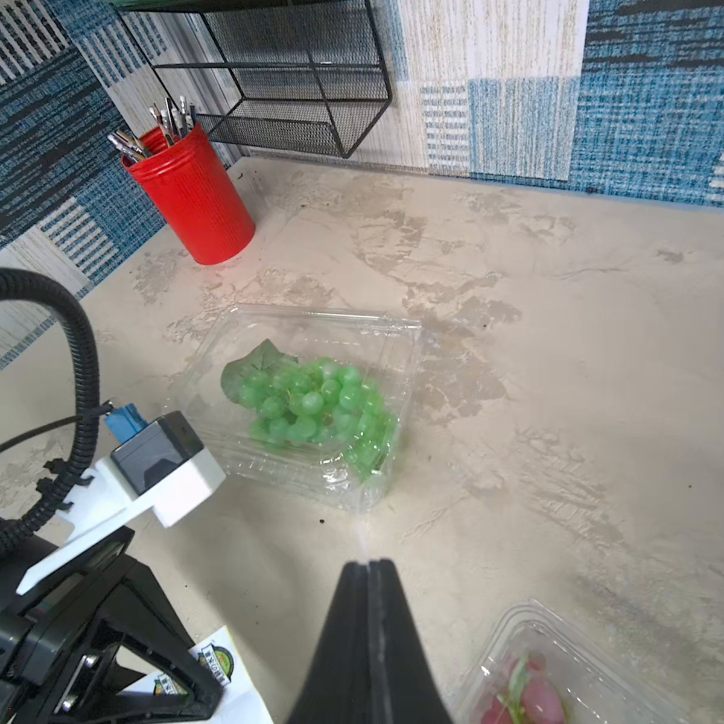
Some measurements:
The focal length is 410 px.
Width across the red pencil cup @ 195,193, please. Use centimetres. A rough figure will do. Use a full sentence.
The red pencil cup @ 195,193 has a width of 10 cm.
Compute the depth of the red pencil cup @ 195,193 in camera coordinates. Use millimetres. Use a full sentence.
In camera coordinates, the red pencil cup @ 195,193 has a depth of 539 mm.
